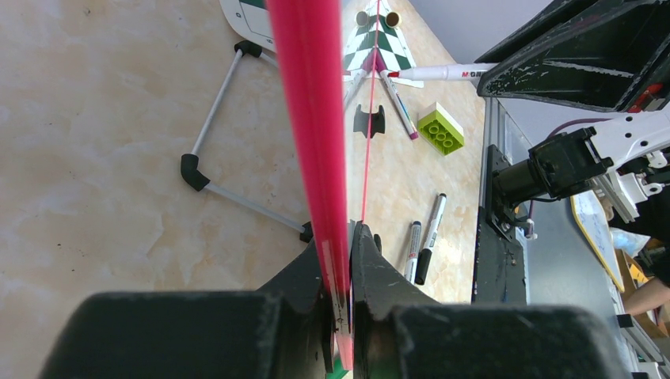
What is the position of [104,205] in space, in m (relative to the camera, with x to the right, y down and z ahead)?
(-0.129, 0.009, 0.191)

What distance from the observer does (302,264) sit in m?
0.101

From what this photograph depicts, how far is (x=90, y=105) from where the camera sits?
207mm

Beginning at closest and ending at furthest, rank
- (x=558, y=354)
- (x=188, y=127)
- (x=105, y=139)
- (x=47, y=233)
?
(x=558, y=354) → (x=47, y=233) → (x=105, y=139) → (x=188, y=127)

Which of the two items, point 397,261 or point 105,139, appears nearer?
point 105,139

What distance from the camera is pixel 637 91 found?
0.186 m

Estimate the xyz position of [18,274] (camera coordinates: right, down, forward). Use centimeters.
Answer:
(-14.6, 3.9, 15.9)

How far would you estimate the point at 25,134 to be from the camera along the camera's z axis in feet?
0.594

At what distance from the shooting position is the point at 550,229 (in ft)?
2.229

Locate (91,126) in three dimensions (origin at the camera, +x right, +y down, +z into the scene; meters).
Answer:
(-0.144, -0.038, 0.203)

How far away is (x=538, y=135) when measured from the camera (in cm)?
81.1

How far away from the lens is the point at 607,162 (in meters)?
0.430

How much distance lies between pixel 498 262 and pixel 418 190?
0.172 meters

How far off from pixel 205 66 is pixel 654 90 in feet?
0.980

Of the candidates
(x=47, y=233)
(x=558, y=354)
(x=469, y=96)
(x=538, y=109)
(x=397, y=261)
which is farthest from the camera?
(x=538, y=109)

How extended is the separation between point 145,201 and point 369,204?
20.1 cm

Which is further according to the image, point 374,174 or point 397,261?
point 374,174

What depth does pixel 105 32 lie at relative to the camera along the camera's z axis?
23.1 cm

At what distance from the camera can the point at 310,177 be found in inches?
2.35

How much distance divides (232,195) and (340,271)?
0.585ft

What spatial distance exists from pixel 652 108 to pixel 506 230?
356 mm

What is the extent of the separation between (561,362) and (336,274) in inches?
2.21
